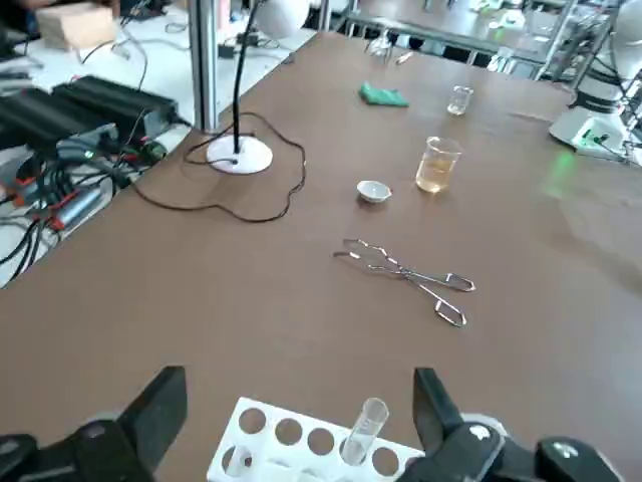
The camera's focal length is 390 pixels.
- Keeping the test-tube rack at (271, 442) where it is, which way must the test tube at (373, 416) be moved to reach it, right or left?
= left
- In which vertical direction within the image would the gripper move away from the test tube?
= up
